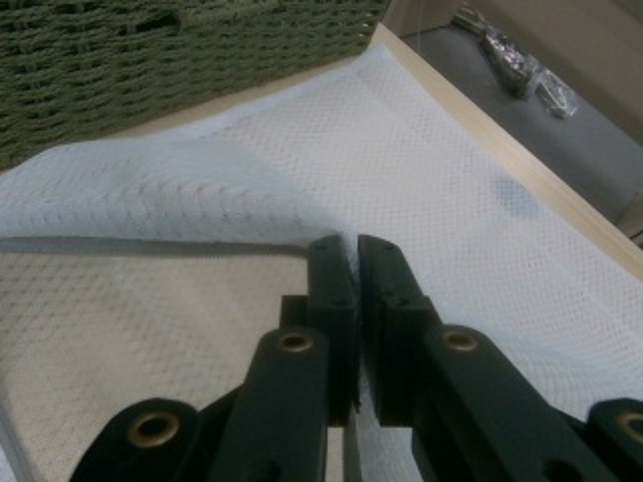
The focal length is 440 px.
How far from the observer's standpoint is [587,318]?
13.30 inches

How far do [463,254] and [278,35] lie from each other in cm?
21.8

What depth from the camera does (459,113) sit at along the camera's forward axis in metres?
0.430

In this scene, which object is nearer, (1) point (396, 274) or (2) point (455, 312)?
(1) point (396, 274)

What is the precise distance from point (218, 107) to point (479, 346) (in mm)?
304

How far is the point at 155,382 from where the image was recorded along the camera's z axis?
215mm

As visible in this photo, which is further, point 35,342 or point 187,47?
point 187,47

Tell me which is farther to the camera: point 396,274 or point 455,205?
point 455,205

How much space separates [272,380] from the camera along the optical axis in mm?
61

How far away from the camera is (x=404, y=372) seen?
7.8 cm

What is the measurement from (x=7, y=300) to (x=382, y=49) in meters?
0.383

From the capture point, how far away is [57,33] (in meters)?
0.216

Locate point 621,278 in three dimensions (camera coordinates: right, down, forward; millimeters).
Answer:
(251, 31, 371)

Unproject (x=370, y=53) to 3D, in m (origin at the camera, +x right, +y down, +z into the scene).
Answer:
(0.048, -0.184, 0.428)

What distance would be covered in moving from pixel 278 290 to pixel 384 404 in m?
0.192

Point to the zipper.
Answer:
[105, 246]

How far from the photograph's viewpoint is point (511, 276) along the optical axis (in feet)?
1.106

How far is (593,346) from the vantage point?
325 mm
